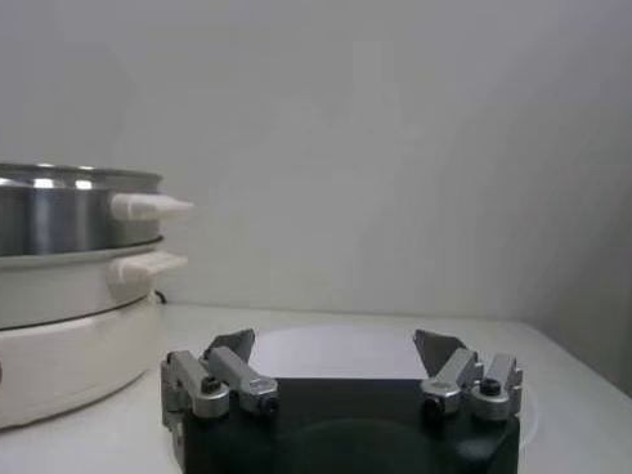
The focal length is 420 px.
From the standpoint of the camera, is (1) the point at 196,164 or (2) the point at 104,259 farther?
(1) the point at 196,164

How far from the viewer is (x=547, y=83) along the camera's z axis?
0.684 metres

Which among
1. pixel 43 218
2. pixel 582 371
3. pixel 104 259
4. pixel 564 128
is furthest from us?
pixel 564 128

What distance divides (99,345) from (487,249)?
600mm

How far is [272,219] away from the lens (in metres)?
0.741

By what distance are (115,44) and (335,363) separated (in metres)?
0.655

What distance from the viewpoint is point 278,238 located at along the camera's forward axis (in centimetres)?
74.5

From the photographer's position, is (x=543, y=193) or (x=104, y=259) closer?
(x=104, y=259)

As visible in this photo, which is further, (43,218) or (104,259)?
(104,259)

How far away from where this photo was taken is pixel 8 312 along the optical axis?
335 mm

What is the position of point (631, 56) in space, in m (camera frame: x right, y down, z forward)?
(0.504, -0.289, 0.670)

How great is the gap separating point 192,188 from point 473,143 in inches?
19.21

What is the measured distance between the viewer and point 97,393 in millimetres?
385

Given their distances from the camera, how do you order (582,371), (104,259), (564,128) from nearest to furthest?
(104,259) → (582,371) → (564,128)

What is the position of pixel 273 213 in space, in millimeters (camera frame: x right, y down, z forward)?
(-75, -42, 740)

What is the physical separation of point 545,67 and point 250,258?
0.585 metres

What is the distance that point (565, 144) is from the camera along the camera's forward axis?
69.2 cm

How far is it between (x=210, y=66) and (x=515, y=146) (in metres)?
0.533

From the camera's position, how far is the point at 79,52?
738 mm

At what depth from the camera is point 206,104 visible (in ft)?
2.390

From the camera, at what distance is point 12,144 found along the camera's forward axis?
0.768 metres

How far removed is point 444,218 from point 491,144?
0.467ft

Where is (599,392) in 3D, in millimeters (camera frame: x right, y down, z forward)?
(308, 169, 453)
